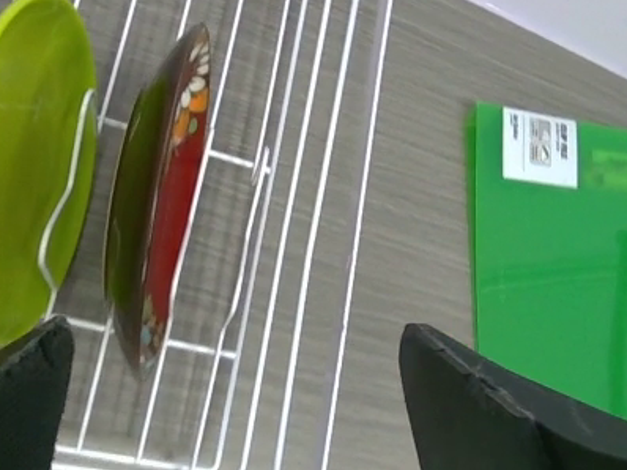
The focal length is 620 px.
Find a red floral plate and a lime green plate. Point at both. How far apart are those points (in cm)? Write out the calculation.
Red floral plate: pixel (164, 138), depth ≈ 22.0 cm
Lime green plate: pixel (7, 149), depth ≈ 24.6 cm
Difference in the image plane ≈ 6.7 cm
Depth difference = 24.6 − 22.0 = 2.6 cm
Total distance = √(difference in the image plane² + depth difference²) = √(6.7² + 2.6²) = 7.2 cm
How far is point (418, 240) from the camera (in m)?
0.416
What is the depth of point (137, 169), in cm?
22.8
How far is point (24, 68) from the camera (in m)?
0.246
